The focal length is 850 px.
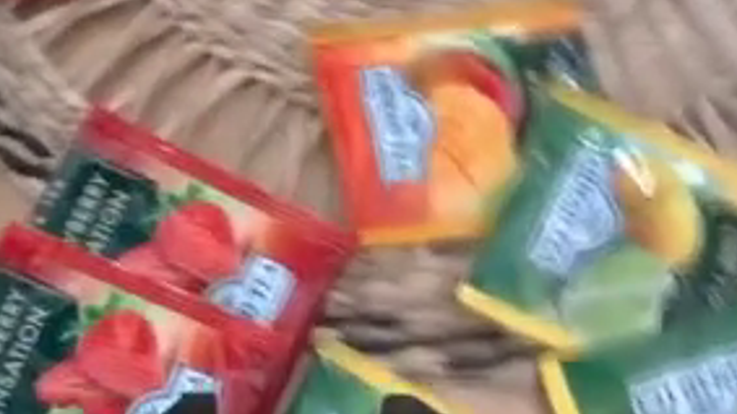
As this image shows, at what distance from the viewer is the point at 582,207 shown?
23.5 cm

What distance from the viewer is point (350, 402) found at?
208 mm

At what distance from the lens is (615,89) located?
0.26 metres

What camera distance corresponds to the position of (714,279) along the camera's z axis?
9.20 inches

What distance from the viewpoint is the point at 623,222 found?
0.771 ft

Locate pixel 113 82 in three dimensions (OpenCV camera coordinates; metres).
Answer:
(-0.072, -0.036, 0.237)

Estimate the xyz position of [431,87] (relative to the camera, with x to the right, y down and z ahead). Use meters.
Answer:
(0.016, -0.032, 0.244)

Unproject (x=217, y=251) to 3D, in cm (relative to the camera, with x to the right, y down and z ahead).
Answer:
(-3.8, 1.1, 21.0)

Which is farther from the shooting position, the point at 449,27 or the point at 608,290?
the point at 449,27

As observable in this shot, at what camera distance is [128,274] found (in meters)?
0.20

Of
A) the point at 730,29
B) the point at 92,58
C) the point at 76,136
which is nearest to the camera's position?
the point at 76,136

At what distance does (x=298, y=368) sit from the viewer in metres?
0.21

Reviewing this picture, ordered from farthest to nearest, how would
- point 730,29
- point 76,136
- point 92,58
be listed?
point 730,29 > point 92,58 > point 76,136

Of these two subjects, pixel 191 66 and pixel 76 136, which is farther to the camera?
pixel 191 66

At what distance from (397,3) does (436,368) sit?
0.11m

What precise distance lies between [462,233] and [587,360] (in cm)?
4.5

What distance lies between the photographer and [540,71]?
0.833ft

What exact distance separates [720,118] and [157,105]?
15.8 cm

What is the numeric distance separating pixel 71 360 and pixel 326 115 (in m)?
0.10

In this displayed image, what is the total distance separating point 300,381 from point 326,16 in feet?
0.35

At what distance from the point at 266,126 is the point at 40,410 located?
9.9cm

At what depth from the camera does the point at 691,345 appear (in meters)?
0.23

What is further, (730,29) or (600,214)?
(730,29)
